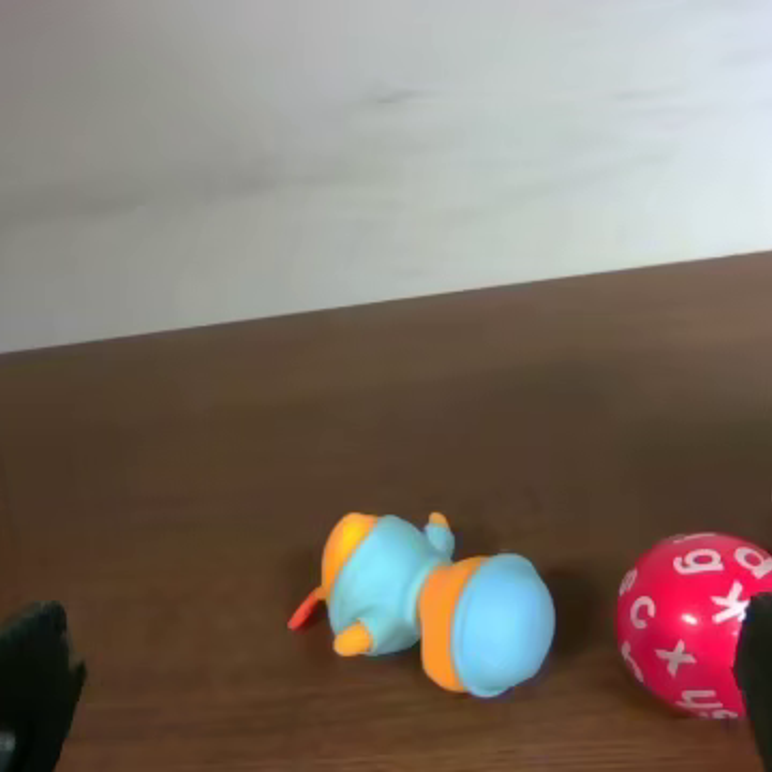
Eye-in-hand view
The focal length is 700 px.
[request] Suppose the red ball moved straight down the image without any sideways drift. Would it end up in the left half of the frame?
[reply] no
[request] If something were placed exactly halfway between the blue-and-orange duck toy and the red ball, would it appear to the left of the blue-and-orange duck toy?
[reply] no
